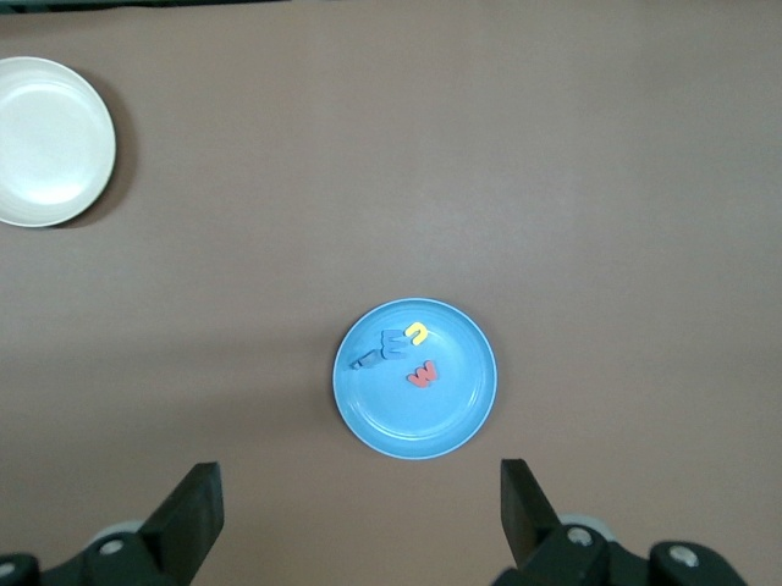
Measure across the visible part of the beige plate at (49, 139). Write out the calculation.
Actual size ≈ 19.1 cm
Edges: (58, 64), (58, 224)
Size in the image = 224 − 64 = 160 px
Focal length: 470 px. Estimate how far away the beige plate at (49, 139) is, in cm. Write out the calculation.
Distance from the camera = focal length × actual size / size in the image = 470 × 19.1 / 160 = 56.1 cm
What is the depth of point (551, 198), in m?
0.584
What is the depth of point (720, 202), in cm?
58.4
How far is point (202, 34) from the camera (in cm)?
57.2
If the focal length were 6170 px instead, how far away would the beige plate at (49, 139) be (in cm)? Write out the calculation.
Distance from the camera = focal length × actual size / size in the image = 6170 × 19.1 / 160 = 736.5 cm
